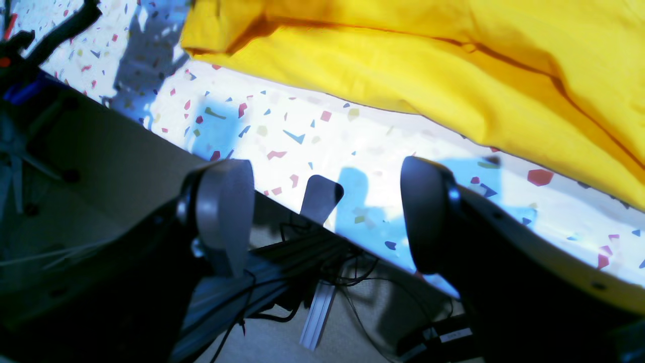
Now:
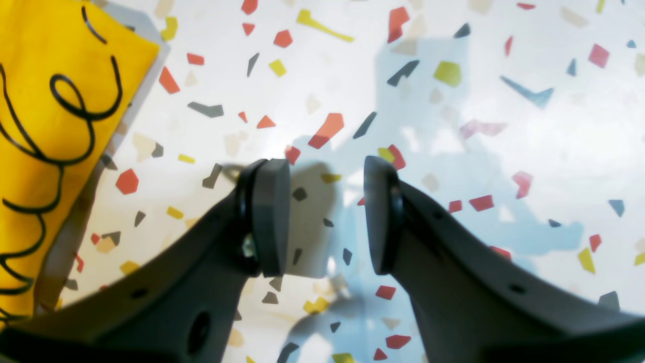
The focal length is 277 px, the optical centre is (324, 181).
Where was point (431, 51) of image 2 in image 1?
out of view
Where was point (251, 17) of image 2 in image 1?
out of view
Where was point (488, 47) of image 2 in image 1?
out of view
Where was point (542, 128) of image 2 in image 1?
out of view
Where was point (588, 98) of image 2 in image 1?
out of view
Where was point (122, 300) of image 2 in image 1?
on the gripper
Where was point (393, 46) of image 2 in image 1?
out of view
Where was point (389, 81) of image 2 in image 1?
out of view
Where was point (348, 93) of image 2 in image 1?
out of view
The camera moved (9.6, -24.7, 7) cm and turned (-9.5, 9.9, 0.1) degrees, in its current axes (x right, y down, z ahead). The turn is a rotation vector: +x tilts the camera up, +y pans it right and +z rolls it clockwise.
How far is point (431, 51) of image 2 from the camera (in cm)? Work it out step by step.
Match in image 1: out of view, so can't triangulate
Depth: about 12.9 cm
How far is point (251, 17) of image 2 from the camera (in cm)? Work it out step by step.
Match in image 1: out of view, so can't triangulate
Depth: about 13.6 cm
